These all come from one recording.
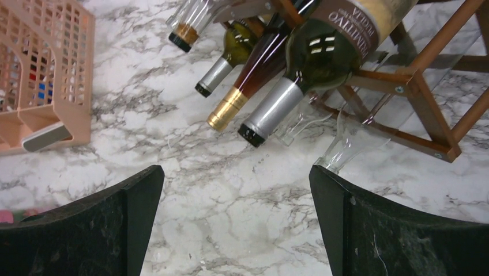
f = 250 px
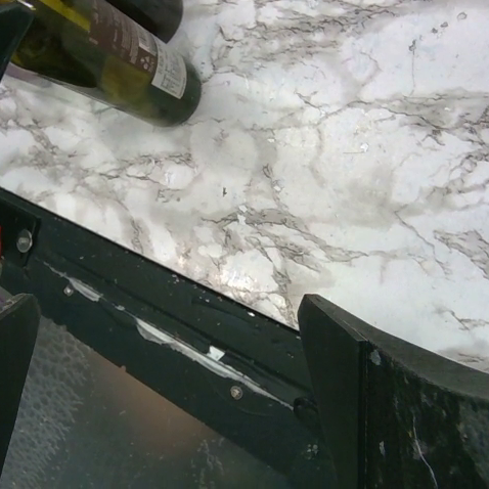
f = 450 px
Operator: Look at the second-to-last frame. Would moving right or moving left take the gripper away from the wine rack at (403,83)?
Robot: left
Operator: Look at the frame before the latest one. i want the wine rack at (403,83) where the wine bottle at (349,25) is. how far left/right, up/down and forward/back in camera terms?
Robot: 4.7 cm left, then 4.8 cm up, then 0.2 cm back
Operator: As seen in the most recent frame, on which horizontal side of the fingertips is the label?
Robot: left
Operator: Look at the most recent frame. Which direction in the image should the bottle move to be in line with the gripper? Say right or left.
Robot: right
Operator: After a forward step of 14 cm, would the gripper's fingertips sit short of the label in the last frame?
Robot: yes
